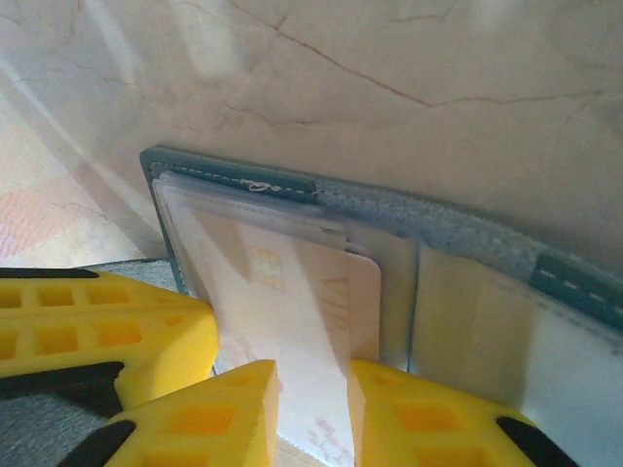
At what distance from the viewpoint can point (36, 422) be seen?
0.07 meters

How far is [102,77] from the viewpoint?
4.08 inches

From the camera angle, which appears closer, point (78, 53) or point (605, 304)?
point (605, 304)

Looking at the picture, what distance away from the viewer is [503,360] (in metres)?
0.07

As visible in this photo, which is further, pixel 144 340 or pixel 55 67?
pixel 55 67

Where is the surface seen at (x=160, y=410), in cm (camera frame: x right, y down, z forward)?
(-2.6, 3.1, 6.7)

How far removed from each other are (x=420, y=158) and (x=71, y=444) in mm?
84

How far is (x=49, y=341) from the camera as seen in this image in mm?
83

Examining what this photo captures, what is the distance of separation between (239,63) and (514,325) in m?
0.07

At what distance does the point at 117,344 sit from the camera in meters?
0.09

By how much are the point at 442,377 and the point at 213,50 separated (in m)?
0.08

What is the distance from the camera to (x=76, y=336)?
86mm

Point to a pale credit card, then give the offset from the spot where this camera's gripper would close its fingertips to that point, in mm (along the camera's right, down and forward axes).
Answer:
(292, 292), offset (-5, -22, -5)

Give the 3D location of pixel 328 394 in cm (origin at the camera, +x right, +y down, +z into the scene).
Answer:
(0.6, 4.2, 10.1)

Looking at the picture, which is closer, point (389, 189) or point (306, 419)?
point (389, 189)

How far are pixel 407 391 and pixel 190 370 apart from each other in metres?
0.06

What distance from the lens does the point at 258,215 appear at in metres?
0.08

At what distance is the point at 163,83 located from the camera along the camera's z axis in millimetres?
91
